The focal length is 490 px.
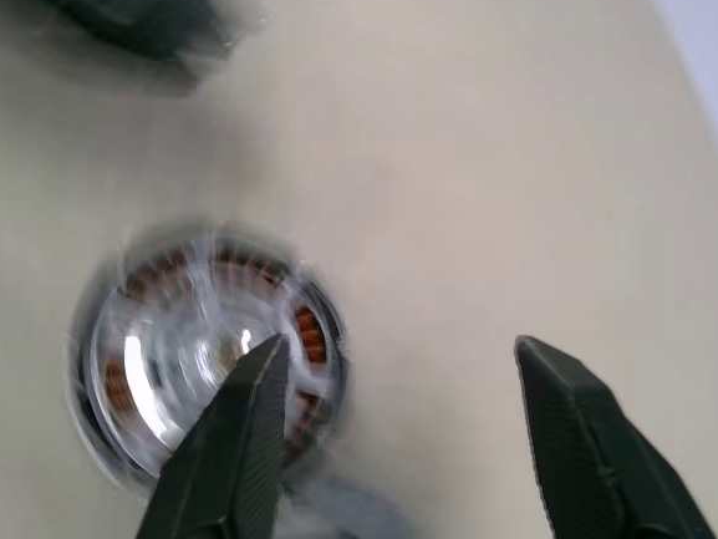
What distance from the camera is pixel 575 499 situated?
0.07 metres

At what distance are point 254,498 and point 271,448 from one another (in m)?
0.01

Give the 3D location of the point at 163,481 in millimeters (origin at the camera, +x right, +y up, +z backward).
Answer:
(-27, -30, -68)

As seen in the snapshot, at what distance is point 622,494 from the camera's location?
0.213ft

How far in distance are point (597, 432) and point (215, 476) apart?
55 millimetres

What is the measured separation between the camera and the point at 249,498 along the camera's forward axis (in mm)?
71

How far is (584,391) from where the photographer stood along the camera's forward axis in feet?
0.26

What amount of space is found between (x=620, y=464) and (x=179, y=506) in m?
0.06

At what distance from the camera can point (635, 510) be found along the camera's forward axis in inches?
2.46

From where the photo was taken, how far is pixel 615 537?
6.4 centimetres

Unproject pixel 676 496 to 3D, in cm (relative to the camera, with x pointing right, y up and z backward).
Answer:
(4.2, -3.0, -6.4)

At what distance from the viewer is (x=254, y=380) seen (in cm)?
8.4

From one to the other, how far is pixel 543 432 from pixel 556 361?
13mm

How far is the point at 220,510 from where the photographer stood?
0.06 meters

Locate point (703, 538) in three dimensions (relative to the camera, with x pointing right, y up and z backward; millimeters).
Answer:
(42, -33, -60)

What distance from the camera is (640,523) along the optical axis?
0.06 m
